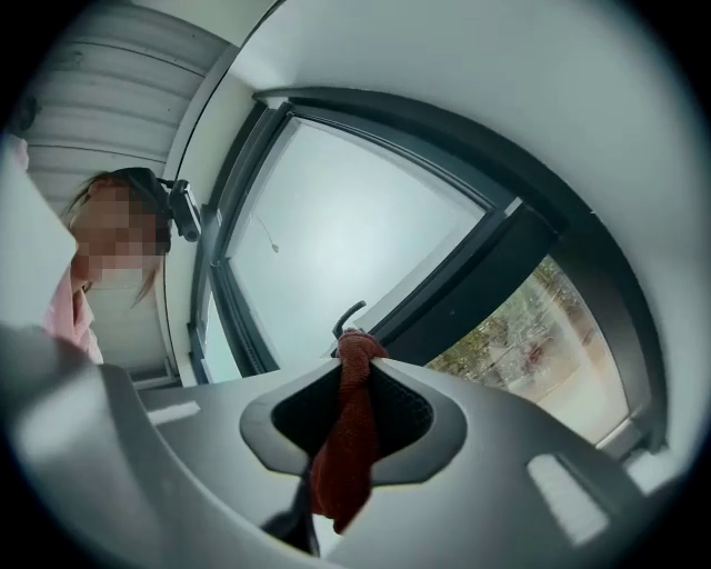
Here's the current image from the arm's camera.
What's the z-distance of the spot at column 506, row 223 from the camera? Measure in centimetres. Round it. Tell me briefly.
Somewhere near 19 cm.

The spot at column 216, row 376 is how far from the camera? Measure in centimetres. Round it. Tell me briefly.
About 130 cm from the camera.

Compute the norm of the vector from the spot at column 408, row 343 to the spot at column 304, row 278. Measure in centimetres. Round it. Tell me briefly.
It comes to 35 cm.

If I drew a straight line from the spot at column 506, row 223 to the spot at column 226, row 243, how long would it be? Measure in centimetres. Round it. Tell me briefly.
Just about 98 cm.

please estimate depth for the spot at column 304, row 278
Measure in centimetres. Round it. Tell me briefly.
I'd say 49 cm.

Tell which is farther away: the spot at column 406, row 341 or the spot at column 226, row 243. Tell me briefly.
The spot at column 226, row 243 lies farther out.

